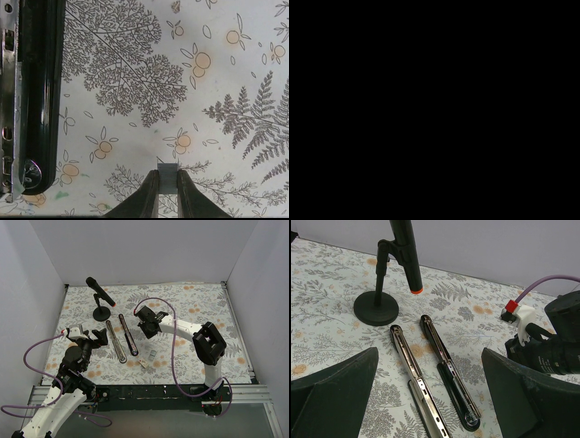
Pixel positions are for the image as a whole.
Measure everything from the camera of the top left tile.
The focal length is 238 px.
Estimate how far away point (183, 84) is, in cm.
16.7
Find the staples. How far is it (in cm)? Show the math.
Pixel: (169, 171)
Edge pixels: (167, 163), (167, 194)
Size in the image = 194 - 163 = 31 px
Actual size ≈ 1.9 cm
Depth = focal length × actual size / size in the image = 238 × 1.9 / 31 = 14.6 cm
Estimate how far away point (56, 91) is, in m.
0.161
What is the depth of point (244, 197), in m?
0.208
